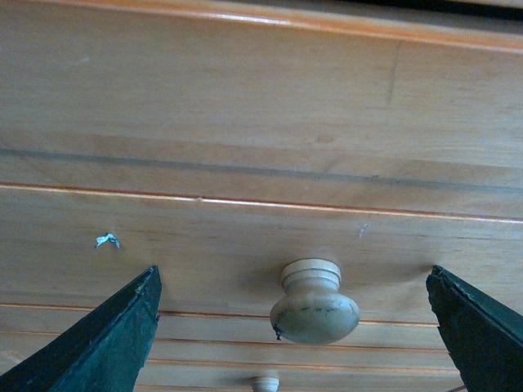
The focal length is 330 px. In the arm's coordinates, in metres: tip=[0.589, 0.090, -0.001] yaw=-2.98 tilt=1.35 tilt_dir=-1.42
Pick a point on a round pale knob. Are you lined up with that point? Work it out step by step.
Round pale knob: at (315, 305)
Spot straight below the gripper: (287, 272)
Gap right in the picture: about 0.006 m
Gap up in the picture: about -0.015 m
Picture right, in the arm's axes = (cos(yaw), sin(yaw)) = (cos(-2.98), sin(-2.98)) = (-0.987, -0.161)
Picture up, in the arm's axes = (-sin(yaw), cos(yaw)) = (0.161, -0.987)
Move = gap right * picture right + gap up * picture up = 0.006 * (-0.987, -0.161) + (-0.015) * (0.161, -0.987) = (-0.008, 0.014) m
Target = tip + move = (0.589, 0.090) + (-0.008, 0.014) = (0.581, 0.104) m
Length of the move = sqrt((-0.008)^2 + 0.014^2) = 0.016 m
Lined up (within 0.02 m)? 0.016 < 0.02, so yes
